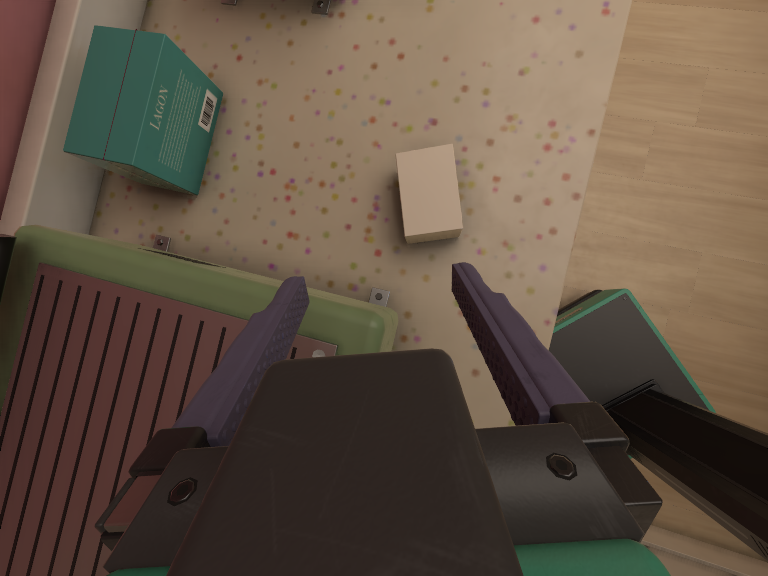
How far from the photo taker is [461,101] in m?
0.35

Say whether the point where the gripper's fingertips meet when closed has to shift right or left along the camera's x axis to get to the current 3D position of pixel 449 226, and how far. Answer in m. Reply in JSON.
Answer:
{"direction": "right", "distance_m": 0.069}

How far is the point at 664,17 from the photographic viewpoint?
1.15m

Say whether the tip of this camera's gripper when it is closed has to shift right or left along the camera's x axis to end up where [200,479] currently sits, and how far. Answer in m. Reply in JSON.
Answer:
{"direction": "left", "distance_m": 0.031}

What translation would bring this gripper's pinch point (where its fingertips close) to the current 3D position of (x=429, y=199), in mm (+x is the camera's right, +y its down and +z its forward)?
(50, -89, 141)

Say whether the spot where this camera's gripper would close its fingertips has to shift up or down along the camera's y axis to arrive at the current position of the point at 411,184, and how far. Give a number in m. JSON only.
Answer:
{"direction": "up", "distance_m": 0.105}

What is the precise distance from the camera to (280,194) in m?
0.38

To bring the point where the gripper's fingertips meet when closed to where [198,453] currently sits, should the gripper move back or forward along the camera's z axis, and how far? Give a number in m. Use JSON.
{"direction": "back", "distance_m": 0.108}

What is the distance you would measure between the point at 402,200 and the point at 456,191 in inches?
2.19

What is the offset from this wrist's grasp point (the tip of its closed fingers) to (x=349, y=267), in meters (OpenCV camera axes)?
(-0.039, -0.022, 0.192)

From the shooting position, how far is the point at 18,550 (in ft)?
0.83

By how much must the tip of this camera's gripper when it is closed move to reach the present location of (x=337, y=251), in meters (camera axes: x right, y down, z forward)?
(-0.053, -0.041, 0.195)

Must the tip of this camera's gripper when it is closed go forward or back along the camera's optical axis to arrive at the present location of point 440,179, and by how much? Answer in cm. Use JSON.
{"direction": "forward", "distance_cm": 14.1}

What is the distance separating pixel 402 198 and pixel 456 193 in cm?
5.5

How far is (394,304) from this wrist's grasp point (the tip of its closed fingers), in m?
0.18

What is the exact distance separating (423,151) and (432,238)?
0.09m

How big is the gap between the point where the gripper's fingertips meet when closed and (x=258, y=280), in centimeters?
14.0

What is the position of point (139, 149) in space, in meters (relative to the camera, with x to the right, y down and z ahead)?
(-0.251, -0.142, 0.309)

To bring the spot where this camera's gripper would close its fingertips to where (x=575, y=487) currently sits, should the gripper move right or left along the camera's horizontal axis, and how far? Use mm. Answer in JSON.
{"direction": "right", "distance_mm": 34}

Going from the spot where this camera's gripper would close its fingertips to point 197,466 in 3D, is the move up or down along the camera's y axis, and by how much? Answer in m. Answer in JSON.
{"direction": "down", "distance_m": 0.037}
